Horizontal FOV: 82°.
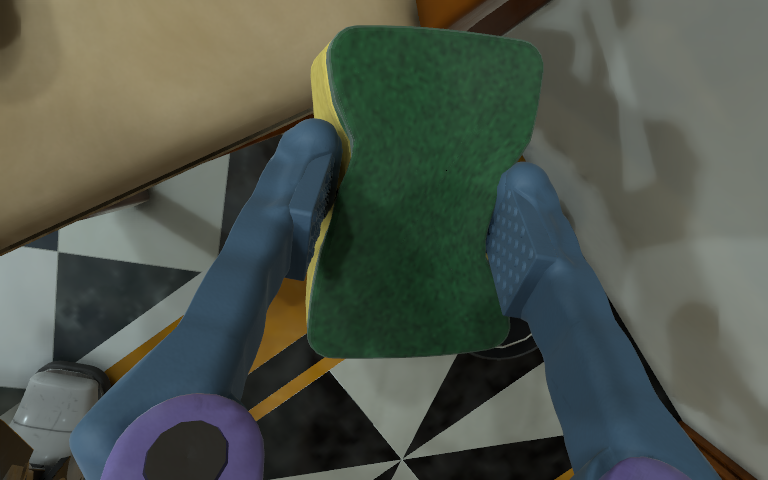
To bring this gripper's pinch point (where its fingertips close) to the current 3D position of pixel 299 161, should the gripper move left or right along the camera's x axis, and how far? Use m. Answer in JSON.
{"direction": "left", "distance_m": 0.030}

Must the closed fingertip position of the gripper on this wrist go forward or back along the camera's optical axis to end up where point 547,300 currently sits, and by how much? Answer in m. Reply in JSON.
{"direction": "back", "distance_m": 0.033}

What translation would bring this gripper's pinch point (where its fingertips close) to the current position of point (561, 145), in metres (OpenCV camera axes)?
(0.207, -0.099, 0.406)

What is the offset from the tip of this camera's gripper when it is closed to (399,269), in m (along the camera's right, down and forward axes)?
(-0.004, 0.025, -0.004)

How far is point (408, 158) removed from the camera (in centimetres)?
12.5

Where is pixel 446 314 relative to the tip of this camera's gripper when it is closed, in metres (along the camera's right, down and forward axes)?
(0.010, 0.039, 0.000)

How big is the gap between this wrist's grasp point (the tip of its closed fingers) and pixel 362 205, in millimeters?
20

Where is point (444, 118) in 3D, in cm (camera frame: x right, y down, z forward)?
(1.7, -3.4, 12.5)

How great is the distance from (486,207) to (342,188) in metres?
0.04

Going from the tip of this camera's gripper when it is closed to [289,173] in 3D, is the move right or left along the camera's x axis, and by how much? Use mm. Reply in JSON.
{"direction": "left", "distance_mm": 32}

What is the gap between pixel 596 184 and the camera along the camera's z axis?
52.3 cm

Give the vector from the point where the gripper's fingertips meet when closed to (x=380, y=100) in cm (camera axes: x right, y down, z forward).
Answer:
(-1.0, -2.1, -1.6)

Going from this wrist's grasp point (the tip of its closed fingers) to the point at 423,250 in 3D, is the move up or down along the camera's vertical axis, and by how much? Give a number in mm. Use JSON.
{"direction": "down", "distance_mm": 19}

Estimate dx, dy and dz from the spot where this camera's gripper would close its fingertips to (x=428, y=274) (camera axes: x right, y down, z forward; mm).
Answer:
(4, 26, -2)

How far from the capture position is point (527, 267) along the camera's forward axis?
105 millimetres

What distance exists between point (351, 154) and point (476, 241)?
0.04 metres

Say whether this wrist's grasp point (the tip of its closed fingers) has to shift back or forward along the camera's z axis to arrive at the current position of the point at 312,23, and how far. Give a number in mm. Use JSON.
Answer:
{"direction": "forward", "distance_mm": 73}

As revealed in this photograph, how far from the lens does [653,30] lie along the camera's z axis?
307 millimetres

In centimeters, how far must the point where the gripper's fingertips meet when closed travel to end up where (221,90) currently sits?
12.7

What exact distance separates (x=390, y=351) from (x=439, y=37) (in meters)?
0.09
